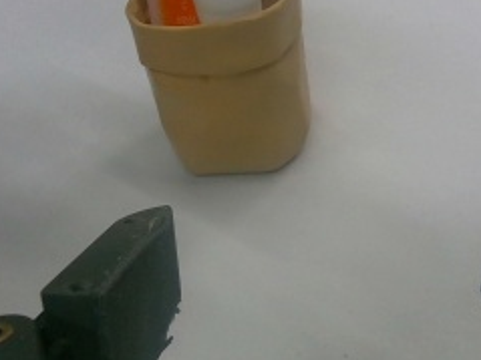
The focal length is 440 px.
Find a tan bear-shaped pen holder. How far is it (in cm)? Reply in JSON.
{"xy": [226, 67], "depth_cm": 16.1}
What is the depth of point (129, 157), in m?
0.225
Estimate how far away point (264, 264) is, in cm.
17.9
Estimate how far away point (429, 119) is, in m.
0.230
